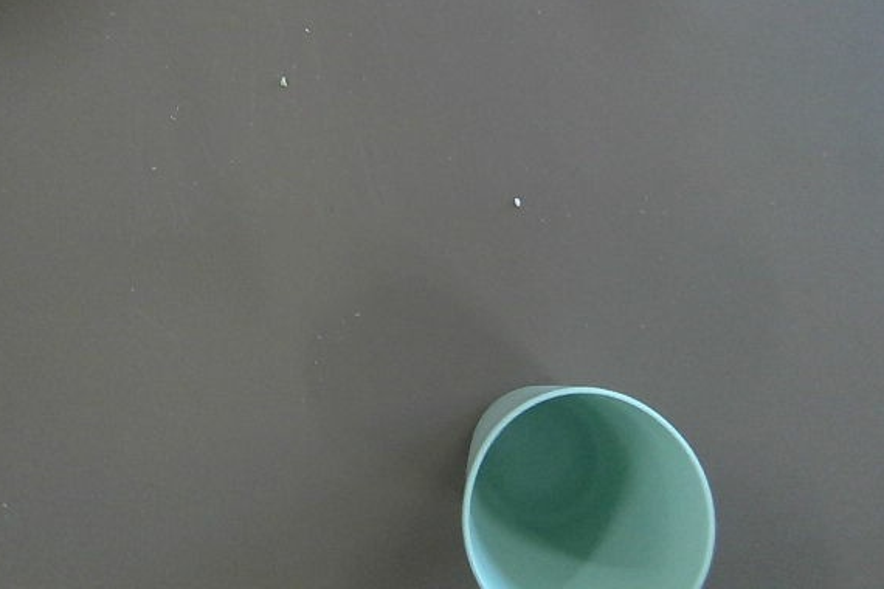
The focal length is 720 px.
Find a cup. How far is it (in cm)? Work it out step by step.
Pixel: (590, 496)
Endpoints: (466, 487), (707, 487)
Size in pixels = 707 - 466 = 241 px
Actual size ≈ 9.0 cm
Distance = focal length * actual size / size in pixels = 720 * 9.0 / 241 = 26.9 cm
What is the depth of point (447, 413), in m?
0.287
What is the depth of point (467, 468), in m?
0.272
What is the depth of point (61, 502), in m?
0.284
